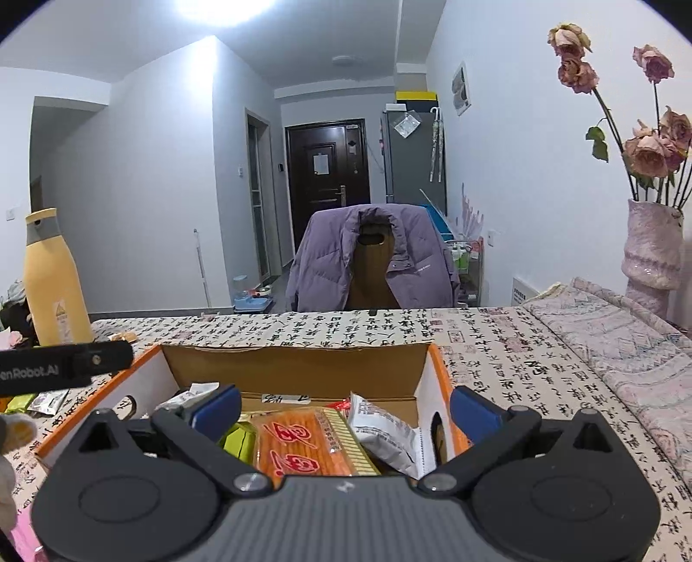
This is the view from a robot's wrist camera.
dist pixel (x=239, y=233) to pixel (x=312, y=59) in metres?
It's about 2.30 metres.
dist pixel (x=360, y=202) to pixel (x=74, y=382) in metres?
It's about 4.69 metres.
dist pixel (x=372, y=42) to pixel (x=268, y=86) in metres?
It's about 1.66 metres.
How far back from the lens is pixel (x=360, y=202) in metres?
4.49 metres from the camera.
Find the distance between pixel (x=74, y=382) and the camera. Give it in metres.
Depth: 0.11 metres.
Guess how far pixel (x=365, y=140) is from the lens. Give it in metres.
Roughly 4.16 metres from the viewpoint.
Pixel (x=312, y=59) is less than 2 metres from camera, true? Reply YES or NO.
NO.
